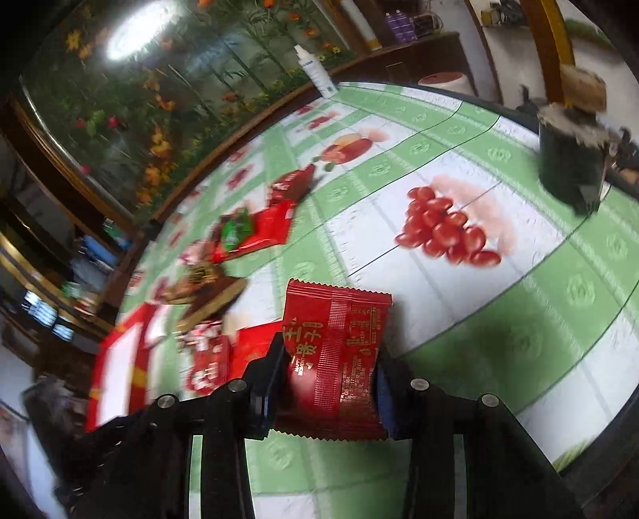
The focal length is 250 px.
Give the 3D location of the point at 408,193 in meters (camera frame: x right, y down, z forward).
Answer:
(0.067, -0.067, 0.184)

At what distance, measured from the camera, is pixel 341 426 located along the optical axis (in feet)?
0.277

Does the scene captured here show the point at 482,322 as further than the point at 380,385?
Yes

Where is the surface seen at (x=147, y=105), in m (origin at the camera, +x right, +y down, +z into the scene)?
(-0.966, -0.922, 0.822)

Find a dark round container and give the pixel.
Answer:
(571,159)

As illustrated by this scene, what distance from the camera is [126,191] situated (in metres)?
1.110

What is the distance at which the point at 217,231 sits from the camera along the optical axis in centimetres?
30.7

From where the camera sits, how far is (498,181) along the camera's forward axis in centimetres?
14.3

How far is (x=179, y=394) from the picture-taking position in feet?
0.653

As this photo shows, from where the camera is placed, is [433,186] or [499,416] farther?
[433,186]

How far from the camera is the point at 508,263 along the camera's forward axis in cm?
11.4

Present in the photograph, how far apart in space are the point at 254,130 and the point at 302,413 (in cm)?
136.8

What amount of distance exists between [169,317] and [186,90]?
130.7cm

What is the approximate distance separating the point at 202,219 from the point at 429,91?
45.9cm

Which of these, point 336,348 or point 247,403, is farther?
point 336,348

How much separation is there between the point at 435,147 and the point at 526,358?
20.1 cm

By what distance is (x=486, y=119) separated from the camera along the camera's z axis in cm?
17.9

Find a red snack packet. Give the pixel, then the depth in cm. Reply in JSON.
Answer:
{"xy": [339, 347], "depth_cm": 9.5}

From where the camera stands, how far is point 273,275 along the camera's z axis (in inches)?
8.51
